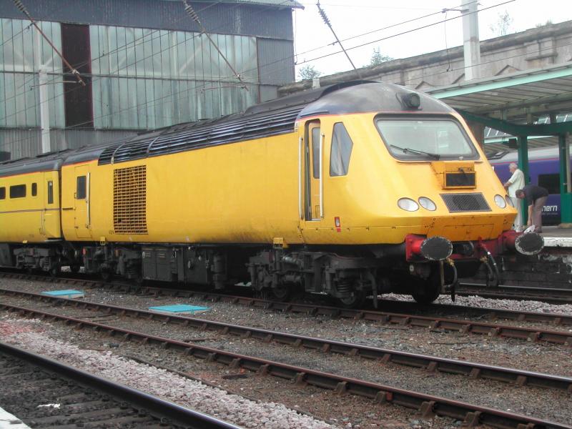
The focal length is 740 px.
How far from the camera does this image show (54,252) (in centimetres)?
1908

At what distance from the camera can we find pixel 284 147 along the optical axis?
35.7ft

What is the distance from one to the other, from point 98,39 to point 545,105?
26.9m

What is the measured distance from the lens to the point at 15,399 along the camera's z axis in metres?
6.60

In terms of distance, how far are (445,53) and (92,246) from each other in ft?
76.1

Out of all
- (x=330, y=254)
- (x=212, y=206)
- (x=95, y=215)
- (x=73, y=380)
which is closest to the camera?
(x=73, y=380)

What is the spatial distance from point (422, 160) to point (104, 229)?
821cm

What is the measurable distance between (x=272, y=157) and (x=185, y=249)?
356 cm

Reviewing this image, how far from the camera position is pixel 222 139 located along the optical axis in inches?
481

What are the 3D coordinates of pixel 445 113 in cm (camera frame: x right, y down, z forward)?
(235, -149, 1084)

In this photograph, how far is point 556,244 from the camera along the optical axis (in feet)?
45.4

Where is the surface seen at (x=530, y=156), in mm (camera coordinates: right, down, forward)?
(9884, -2330, 29828)

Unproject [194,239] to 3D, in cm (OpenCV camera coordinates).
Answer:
(-162, 44, 1306)

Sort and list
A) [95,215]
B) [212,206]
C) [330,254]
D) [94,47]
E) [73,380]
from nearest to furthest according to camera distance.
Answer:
[73,380] → [330,254] → [212,206] → [95,215] → [94,47]

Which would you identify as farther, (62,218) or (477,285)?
(62,218)

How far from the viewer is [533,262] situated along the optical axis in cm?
1375

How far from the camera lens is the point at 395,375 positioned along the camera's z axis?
23.7ft

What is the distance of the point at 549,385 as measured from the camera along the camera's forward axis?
21.0 ft

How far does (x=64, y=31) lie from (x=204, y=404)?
35.8m

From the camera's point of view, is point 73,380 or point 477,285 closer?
point 73,380

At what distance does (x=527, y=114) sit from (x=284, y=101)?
10524 mm

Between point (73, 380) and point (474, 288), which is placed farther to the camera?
point (474, 288)

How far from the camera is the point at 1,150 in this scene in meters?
38.5
